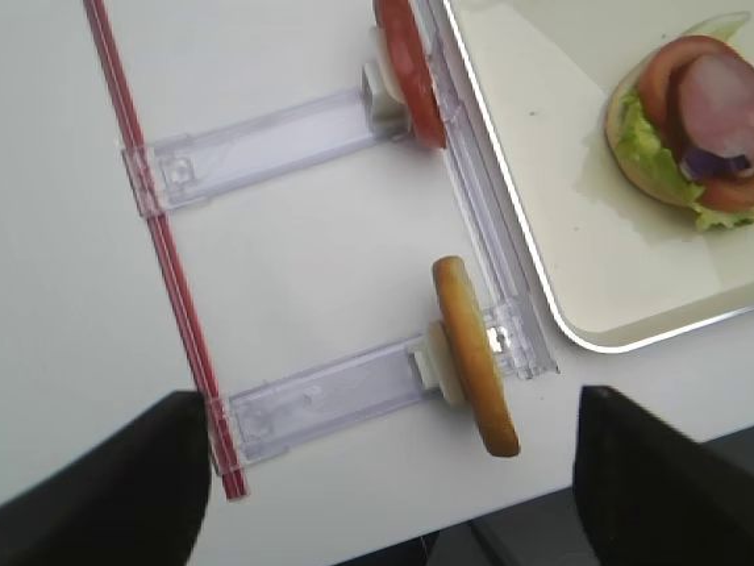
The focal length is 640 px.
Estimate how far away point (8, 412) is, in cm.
34.0
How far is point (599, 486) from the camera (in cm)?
10.8
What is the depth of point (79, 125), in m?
0.355
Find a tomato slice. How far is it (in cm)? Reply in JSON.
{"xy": [407, 67], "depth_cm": 29.9}
